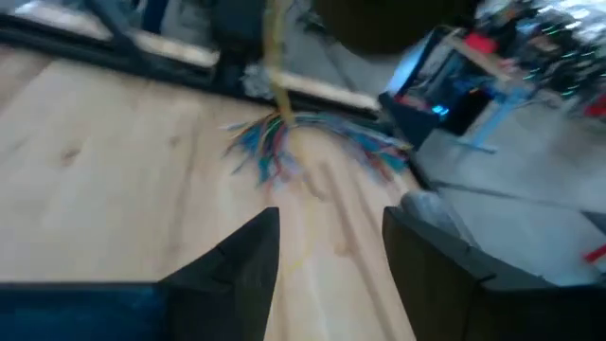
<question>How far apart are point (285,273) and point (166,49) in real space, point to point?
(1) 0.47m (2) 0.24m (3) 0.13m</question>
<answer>1</answer>
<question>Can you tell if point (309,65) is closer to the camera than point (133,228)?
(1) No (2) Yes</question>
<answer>1</answer>
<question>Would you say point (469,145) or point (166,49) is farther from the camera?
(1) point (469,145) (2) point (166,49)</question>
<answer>1</answer>
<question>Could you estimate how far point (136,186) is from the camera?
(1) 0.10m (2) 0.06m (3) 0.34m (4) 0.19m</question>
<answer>3</answer>
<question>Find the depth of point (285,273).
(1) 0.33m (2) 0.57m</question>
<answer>1</answer>
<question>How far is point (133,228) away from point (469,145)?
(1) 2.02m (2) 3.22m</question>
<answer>2</answer>
